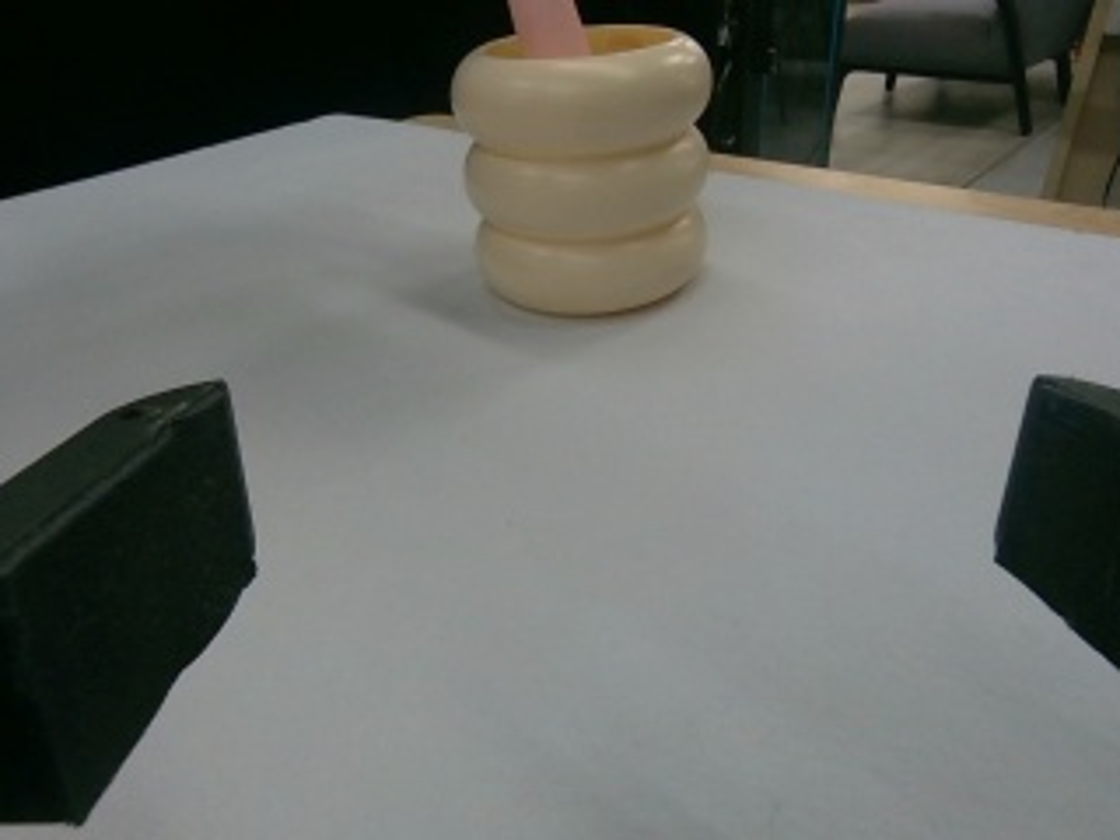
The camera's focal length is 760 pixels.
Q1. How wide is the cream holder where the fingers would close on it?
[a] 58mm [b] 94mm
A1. [b]

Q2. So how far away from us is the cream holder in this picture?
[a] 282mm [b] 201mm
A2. [a]

